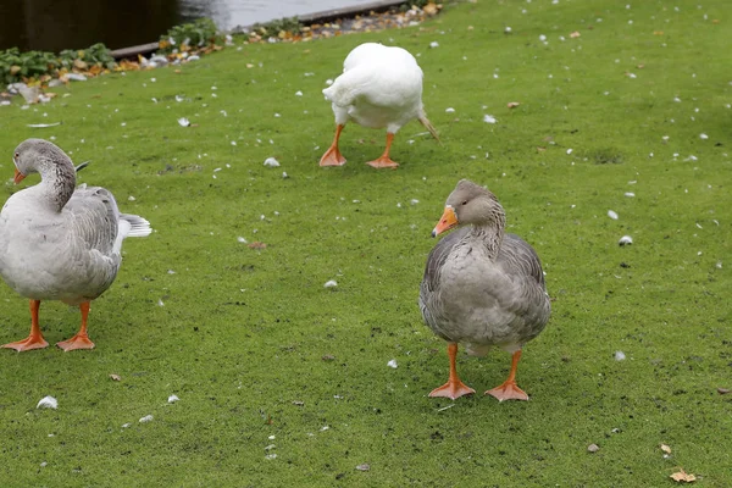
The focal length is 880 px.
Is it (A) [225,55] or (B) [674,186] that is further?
(A) [225,55]

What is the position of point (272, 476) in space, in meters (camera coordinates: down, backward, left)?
(1.38, -5.21, 0.55)

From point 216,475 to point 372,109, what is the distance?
5.59 metres

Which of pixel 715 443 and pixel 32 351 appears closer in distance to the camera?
pixel 715 443

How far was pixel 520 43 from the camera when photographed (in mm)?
15039

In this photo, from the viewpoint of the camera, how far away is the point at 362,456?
540cm

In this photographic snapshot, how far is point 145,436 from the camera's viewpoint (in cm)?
561

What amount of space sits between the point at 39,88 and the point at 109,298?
23.4 ft

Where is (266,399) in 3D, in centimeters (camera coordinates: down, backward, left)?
(107, -603, 68)

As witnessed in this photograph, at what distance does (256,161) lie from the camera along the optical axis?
10523mm

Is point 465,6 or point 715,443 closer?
point 715,443

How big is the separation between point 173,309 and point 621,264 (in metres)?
3.96

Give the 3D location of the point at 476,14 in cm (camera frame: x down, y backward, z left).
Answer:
(-446, -1708, -214)

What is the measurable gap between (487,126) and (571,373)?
224 inches

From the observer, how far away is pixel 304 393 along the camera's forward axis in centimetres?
610

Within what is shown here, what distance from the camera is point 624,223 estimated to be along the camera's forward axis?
8.72 metres

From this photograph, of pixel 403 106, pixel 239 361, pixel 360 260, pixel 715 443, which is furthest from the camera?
pixel 403 106

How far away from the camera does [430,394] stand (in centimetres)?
603

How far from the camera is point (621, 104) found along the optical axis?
1197 centimetres

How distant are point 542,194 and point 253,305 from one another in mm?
3659

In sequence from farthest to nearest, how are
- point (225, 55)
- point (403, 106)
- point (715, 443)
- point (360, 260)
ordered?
1. point (225, 55)
2. point (403, 106)
3. point (360, 260)
4. point (715, 443)

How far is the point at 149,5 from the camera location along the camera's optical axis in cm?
2027

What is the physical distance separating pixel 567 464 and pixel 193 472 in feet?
7.35
